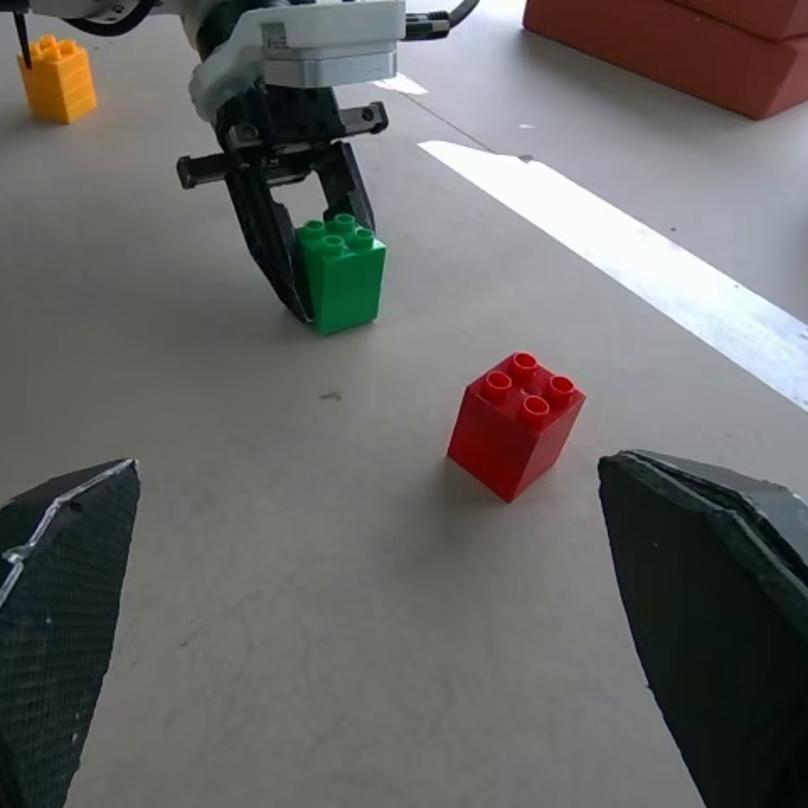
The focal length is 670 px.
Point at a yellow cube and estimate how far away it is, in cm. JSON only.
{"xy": [61, 93], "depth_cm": 40.8}
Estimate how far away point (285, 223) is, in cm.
27.6
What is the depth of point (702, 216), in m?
0.38
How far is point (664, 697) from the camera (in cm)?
8.0
